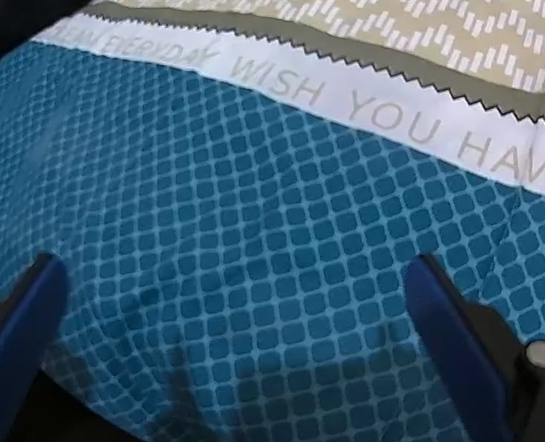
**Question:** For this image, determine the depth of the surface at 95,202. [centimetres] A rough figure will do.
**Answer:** 29 cm

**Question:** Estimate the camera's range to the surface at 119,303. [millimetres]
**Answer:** 241 mm

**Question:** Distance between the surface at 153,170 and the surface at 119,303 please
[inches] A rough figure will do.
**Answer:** 4 in

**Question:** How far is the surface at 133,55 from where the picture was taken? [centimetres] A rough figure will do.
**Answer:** 34 cm

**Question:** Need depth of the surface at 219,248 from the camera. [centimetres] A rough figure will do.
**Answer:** 24 cm

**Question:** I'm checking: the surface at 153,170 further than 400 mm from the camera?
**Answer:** no

